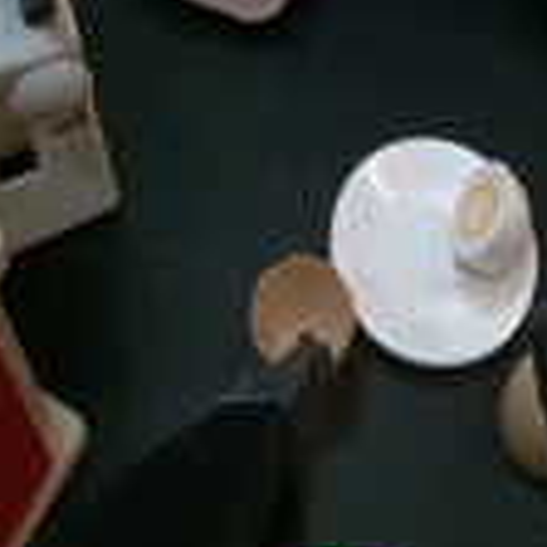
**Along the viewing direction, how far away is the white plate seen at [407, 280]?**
13.4 inches

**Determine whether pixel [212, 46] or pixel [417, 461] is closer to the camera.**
Pixel [417, 461]

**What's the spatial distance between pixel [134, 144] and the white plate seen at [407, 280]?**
5.6 inches

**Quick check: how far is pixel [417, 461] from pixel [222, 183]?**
5.4 inches

